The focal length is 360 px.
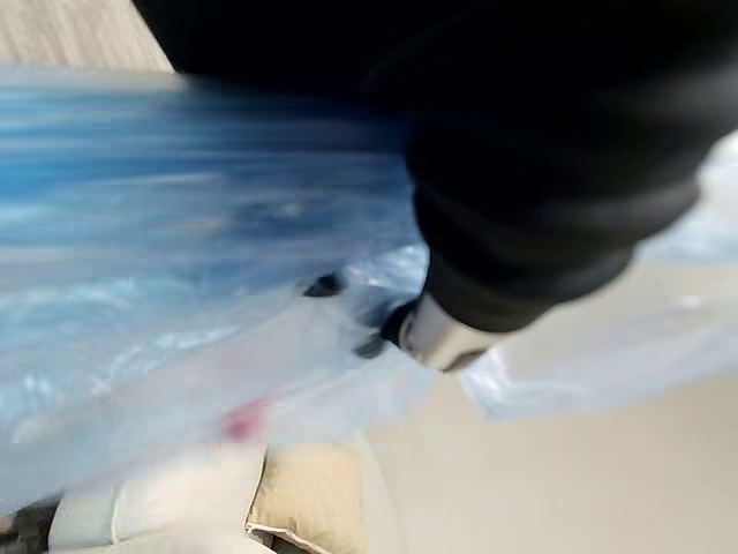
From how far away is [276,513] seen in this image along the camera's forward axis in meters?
0.817

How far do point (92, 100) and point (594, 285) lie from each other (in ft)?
0.517

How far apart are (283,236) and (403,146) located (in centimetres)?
4.8

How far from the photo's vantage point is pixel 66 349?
0.364 feet

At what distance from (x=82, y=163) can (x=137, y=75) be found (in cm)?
2.6

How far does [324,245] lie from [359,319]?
3.4 centimetres

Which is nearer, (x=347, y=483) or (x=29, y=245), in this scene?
(x=29, y=245)

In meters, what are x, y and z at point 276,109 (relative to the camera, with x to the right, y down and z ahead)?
(-0.022, -0.041, 0.079)

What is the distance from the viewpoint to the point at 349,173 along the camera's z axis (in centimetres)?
9.8

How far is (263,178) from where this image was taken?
9.7 cm

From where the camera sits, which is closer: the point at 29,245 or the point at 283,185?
the point at 283,185

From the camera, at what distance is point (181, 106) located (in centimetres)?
8.1

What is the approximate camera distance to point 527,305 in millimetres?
65

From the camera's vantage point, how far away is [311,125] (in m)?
0.082

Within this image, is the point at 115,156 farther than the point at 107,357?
No

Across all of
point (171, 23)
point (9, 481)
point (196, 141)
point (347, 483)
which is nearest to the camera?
point (171, 23)

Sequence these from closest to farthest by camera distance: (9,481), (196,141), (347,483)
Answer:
(196,141) → (9,481) → (347,483)

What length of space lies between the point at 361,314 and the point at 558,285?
0.274ft

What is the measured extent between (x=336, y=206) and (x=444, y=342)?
0.052 metres

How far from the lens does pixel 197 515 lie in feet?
2.041

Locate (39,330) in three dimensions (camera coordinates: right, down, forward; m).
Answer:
(-0.096, 0.009, 0.103)

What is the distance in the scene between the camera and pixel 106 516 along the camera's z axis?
1.868 ft

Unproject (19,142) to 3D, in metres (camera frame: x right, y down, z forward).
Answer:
(-0.127, -0.055, 0.127)
